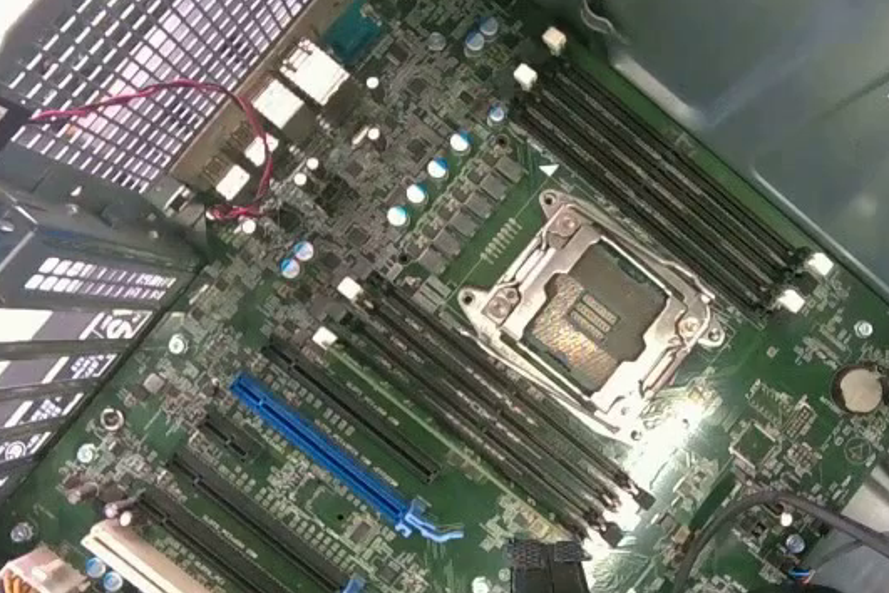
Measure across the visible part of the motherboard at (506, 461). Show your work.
Real size: about 25.3 cm
Endpoints: (208, 229), (669, 589)
Apparent size = sqrt((669 - 208)^2 + (589 - 229)^2) = 585 px
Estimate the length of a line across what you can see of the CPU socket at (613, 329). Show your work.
Real size: about 8.3 cm
Endpoints: (516, 259), (672, 372)
Apparent size = sqrt((672 - 516)^2 + (372 - 259)^2) = 193 px
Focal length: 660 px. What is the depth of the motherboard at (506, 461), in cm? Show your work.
Depth = focal length * real size / apparent size = 660 * 25.3 / 585 = 28.5 cm
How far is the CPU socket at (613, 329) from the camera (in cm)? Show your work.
Depth = focal length * real size / apparent size = 660 * 8.3 / 193 = 28.4 cm
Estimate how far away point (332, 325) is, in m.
0.280
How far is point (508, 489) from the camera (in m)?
0.285
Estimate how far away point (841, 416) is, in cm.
29.6
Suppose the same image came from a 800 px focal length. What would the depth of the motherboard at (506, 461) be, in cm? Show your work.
Depth = focal length * real size / apparent size = 800 * 25.3 / 585 = 34.6 cm
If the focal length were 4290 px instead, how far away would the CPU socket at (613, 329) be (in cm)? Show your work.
Depth = focal length * real size / apparent size = 4290 * 8.3 / 193 = 184.5 cm
